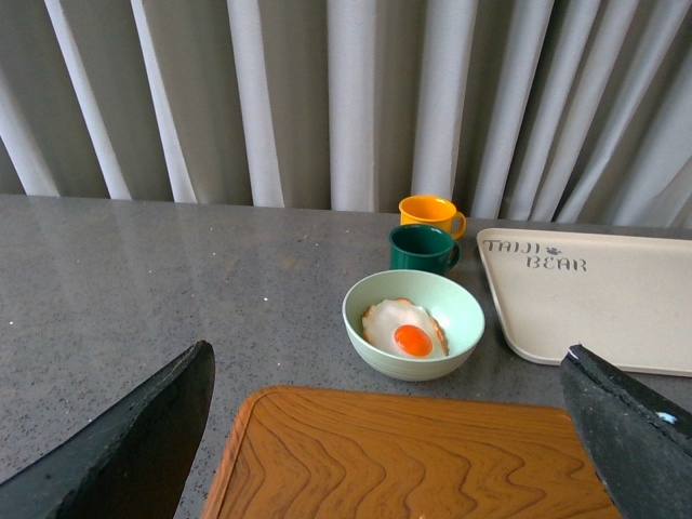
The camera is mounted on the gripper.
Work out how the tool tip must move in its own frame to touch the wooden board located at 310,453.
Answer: Left by 0.034 metres, down by 0.209 metres and forward by 0.128 metres
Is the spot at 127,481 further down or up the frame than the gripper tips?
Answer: Down
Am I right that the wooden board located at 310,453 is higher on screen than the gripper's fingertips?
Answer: No
